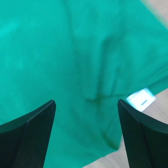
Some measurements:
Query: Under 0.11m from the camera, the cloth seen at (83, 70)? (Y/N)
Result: N.
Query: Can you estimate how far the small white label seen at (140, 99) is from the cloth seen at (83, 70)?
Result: 0.102m.
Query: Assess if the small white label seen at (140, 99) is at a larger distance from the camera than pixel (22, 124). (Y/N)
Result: Y.
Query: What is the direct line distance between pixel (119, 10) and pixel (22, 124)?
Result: 0.204m.
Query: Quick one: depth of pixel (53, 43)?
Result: 0.219m.
